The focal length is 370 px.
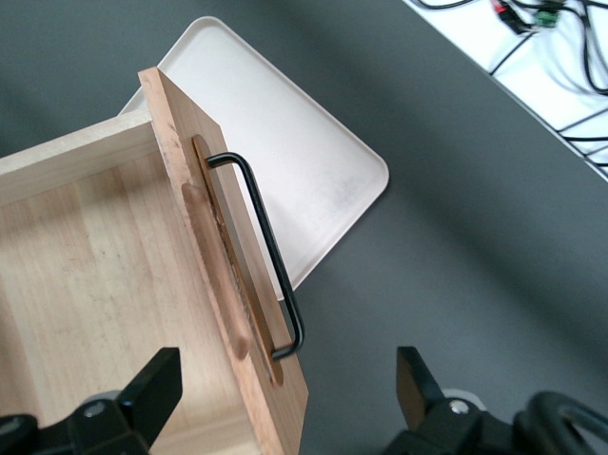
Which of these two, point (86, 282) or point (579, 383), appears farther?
point (579, 383)

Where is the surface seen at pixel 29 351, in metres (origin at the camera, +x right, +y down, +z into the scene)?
(-0.270, 0.123, 0.360)

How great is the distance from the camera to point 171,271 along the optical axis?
1.151 feet

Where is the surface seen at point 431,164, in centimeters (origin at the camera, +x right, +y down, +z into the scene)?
(18.1, -8.9, 51.7)

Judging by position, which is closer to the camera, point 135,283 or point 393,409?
point 135,283

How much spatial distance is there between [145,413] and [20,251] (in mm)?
341

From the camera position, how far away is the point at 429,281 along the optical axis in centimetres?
52.2

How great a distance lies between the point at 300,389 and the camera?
0.354 meters

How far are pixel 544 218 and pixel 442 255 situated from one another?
0.147 metres

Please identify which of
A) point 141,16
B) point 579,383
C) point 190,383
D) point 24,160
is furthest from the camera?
point 141,16

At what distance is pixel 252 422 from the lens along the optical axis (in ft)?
0.818

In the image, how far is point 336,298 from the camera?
0.538 m

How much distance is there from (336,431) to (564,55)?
62.7cm

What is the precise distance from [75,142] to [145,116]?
61 millimetres

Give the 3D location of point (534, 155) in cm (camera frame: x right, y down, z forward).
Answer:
(32.0, -10.0, 50.1)

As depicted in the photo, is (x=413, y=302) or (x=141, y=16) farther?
(x=141, y=16)

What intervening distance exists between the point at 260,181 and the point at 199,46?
228 mm

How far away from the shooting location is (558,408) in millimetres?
94

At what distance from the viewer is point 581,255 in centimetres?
49.7

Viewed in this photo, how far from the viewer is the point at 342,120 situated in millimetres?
530

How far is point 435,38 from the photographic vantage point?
51.2cm

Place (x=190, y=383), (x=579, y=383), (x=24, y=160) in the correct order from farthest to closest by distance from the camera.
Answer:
1. (x=579, y=383)
2. (x=190, y=383)
3. (x=24, y=160)

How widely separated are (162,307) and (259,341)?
130 mm
